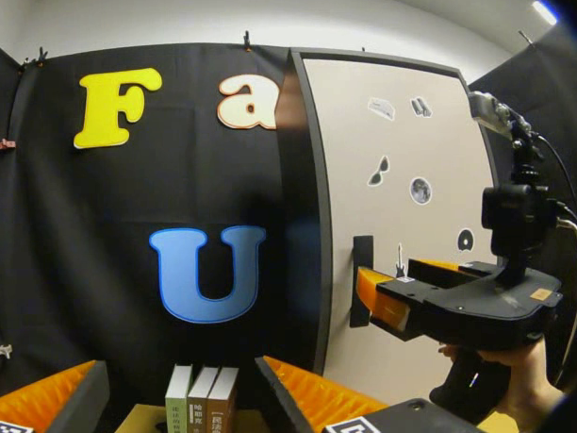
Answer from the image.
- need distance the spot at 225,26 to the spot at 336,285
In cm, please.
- Approximately 111.0 centimeters.
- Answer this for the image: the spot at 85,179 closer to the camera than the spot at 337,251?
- No.
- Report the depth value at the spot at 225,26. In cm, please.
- Approximately 95.9 centimeters.
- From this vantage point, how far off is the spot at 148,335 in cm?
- Approximately 73.7 centimeters.
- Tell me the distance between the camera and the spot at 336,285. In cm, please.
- Approximately 45.9 centimeters.
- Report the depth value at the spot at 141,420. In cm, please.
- Approximately 61.8 centimeters.
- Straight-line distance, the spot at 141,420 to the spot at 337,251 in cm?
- Approximately 77.9 centimeters.
